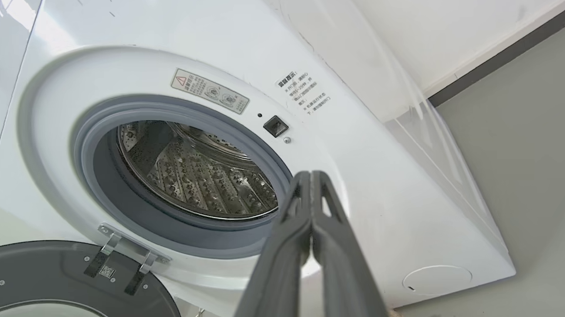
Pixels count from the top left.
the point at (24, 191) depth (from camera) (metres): 0.489
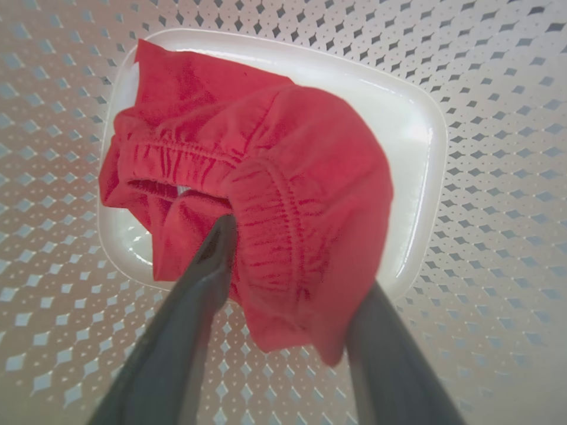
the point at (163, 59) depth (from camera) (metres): 0.188
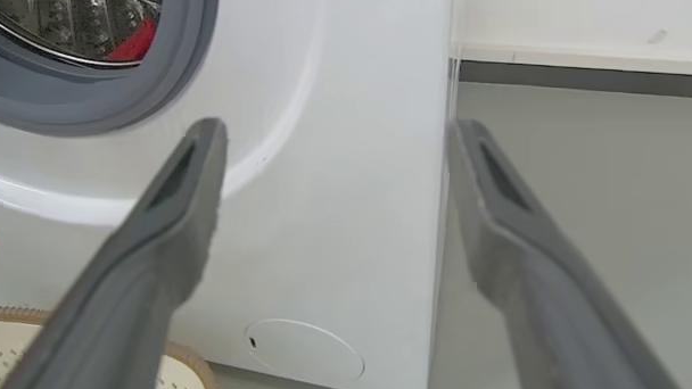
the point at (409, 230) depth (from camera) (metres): 0.390
